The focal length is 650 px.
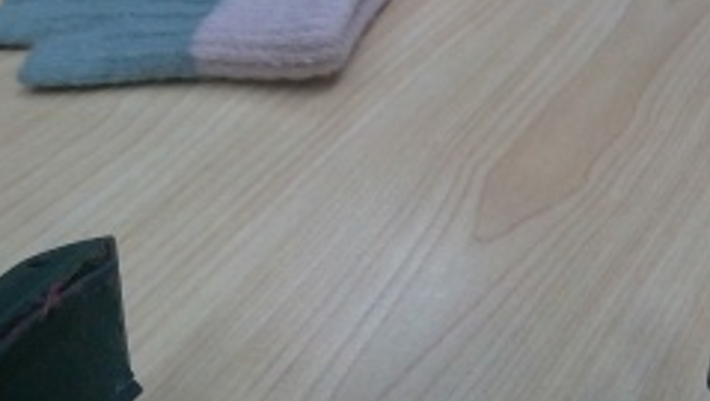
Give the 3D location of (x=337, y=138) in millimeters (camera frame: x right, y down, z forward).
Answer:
(-5, -18, 191)

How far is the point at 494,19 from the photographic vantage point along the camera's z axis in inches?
8.97

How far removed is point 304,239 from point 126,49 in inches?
4.24

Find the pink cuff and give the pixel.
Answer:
[301,10]

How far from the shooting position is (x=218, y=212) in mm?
174

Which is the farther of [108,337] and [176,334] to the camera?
[176,334]

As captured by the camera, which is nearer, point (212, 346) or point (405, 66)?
point (212, 346)

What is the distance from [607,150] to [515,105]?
0.101 ft

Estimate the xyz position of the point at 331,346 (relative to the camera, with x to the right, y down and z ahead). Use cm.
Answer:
(-0.5, 3.2, 14.0)

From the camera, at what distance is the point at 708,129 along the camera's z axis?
0.575ft

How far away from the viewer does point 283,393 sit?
0.13 metres

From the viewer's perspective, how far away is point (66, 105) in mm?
221

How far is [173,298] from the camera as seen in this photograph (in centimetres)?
15.5

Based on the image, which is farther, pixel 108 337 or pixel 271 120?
pixel 271 120

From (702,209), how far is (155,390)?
0.440ft

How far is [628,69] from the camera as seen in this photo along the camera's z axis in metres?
0.20

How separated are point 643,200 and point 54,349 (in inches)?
5.40

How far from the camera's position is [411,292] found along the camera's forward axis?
148mm
